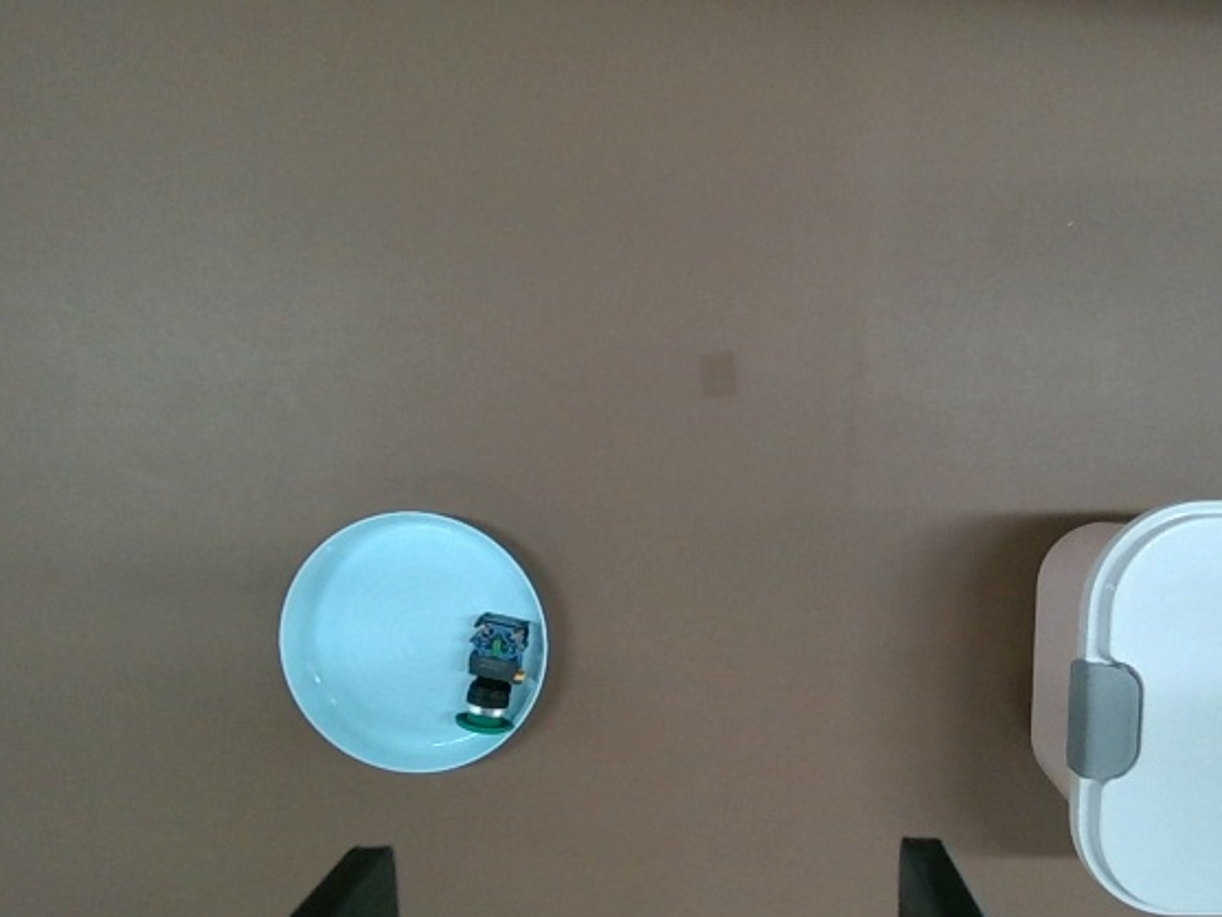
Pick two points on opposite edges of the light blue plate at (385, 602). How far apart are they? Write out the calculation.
Physical size ≈ 18.3 cm
Edge pixels: (414, 512), (414, 771)
Size in the image = 771 - 512 = 259 px
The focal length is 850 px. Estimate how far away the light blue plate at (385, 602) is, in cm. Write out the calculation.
Distance = focal length × physical size / size in the image = 850 × 18.3 / 259 = 60.1 cm
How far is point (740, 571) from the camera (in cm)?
60.3
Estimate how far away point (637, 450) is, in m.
0.594
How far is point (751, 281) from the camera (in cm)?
58.3
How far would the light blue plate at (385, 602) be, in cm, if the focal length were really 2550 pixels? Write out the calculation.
Distance = focal length × physical size / size in the image = 2550 × 18.3 / 259 = 180.2 cm
